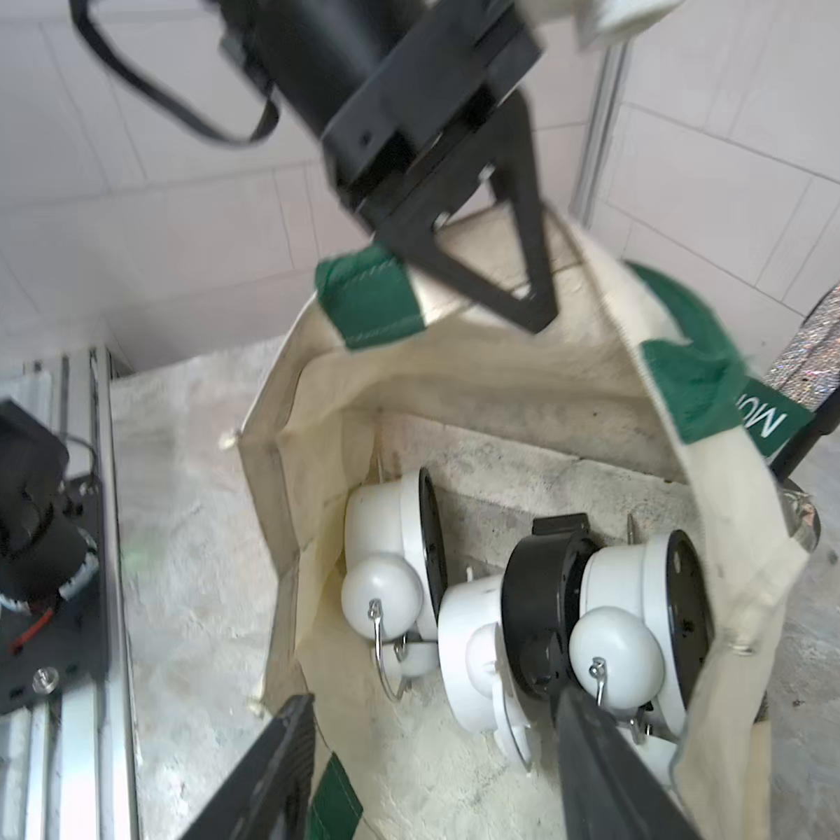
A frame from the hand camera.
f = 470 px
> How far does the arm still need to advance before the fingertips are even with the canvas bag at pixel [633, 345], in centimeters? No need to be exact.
Around 11 cm
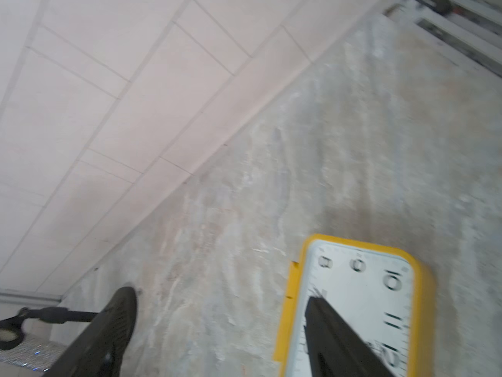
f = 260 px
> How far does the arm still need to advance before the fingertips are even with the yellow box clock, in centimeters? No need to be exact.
Around 8 cm
